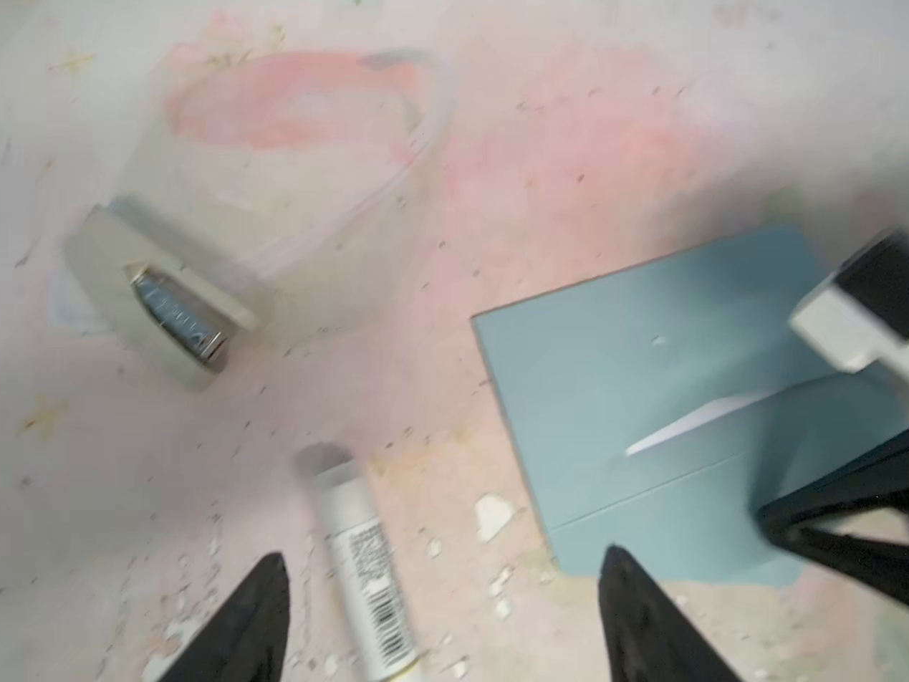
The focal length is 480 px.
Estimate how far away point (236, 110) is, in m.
0.317
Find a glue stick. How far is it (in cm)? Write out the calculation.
Location: (359, 559)
Edges: (334, 573), (391, 555)
Size in the image = √((391 − 334)² + (573 − 555)²) = 60 px
True size ≈ 2.5 cm
Distance = focal length × true size / size in the image = 480 × 2.5 / 60 = 20.0 cm
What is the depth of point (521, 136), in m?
0.324
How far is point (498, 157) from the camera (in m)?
0.317
